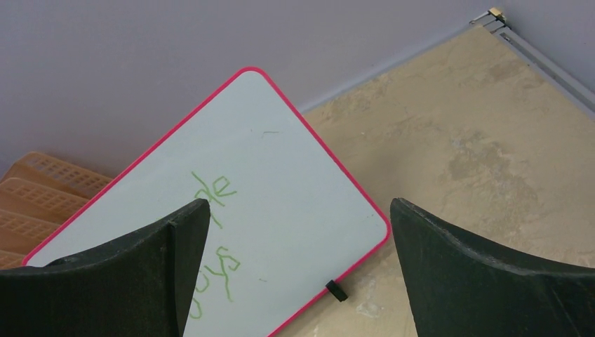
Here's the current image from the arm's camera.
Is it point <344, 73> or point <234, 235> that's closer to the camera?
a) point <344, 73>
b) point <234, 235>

b)

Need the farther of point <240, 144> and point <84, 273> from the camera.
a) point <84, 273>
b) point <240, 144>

b)

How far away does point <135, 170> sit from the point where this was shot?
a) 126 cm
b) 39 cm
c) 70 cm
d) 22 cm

b)

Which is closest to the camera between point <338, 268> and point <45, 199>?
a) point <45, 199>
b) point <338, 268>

b)

